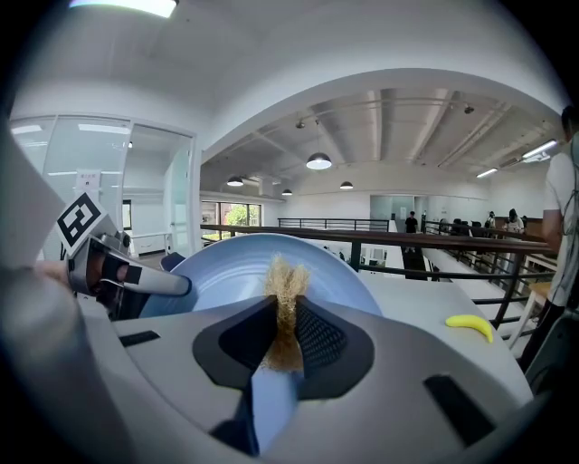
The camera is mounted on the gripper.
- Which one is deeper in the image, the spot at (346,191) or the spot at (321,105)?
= spot at (346,191)
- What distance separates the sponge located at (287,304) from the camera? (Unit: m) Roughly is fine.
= 0.1
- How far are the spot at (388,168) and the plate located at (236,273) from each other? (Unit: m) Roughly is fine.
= 7.2
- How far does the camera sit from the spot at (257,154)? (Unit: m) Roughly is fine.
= 5.0
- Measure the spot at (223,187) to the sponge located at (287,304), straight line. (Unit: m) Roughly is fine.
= 6.0
